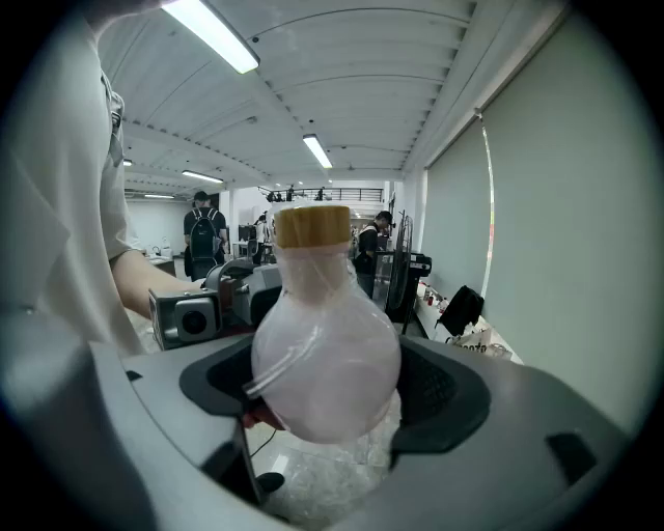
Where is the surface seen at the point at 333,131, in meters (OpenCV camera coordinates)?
(0.069, -2.258, 2.225)

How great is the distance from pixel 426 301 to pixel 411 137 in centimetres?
274.7

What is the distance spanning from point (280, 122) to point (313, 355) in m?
3.062

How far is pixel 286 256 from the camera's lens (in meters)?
0.074

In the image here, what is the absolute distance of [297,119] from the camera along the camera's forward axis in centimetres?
189.5

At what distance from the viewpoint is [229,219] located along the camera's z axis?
4.986 m

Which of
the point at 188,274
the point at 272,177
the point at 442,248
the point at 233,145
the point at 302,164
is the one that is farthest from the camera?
the point at 272,177

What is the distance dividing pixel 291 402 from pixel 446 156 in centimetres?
290.7

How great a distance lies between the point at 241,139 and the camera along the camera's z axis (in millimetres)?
2320

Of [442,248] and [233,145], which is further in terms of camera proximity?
[233,145]

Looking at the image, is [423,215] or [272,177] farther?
[272,177]

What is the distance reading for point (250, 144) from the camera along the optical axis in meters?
2.568

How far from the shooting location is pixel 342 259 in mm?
78

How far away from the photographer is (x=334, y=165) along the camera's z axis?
3758mm

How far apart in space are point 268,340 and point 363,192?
5.220 meters

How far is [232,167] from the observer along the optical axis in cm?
352.0

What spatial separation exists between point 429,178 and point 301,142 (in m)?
2.563

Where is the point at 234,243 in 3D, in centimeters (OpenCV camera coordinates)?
(-330.9, -69.7, 500.7)

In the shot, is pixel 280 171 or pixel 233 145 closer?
pixel 233 145

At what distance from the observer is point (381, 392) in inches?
2.64

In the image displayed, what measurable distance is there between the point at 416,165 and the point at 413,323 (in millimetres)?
2989

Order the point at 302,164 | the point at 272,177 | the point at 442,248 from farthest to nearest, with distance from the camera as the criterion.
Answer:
1. the point at 272,177
2. the point at 302,164
3. the point at 442,248

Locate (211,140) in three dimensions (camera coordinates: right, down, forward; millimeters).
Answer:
(-2281, -2366, 2129)
